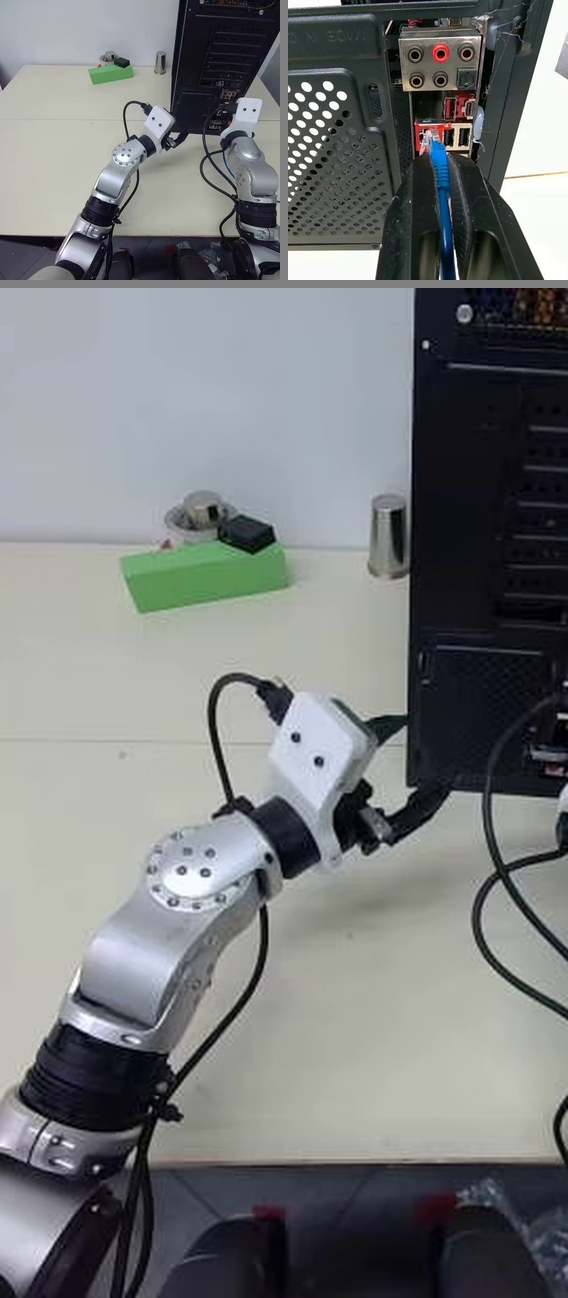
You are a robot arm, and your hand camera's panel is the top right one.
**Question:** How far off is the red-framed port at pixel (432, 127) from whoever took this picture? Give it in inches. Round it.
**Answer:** 5in.

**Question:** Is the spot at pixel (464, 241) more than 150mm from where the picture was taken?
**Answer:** No.

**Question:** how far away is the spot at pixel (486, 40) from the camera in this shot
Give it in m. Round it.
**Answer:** 0.10m.

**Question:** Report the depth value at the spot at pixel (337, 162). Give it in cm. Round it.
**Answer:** 14cm.

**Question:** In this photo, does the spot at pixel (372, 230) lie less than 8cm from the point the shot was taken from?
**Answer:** No.

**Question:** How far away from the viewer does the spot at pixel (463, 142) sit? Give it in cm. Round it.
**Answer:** 14cm.

